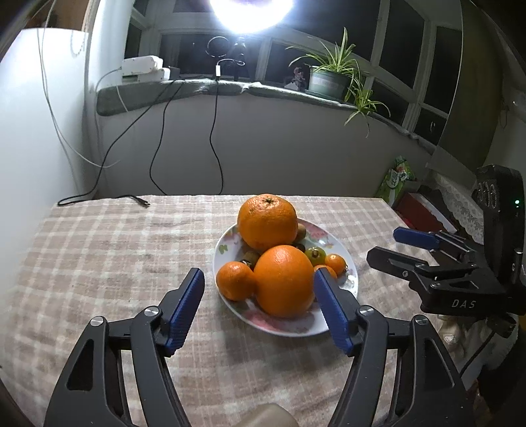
In which direction, left or right, would the green packet need to slide to be horizontally centred in this wrist-camera image?

left

For the green packet to reach the small mandarin, which vertical direction in the image does it need to move?

down

Does moving the small mandarin to where the green packet is mean moving it farther from the camera or closer to the camera?

farther

Hey, quick question: would the small mandarin be narrow enough for the gripper if the fingers open to 8.6 cm?

Yes.

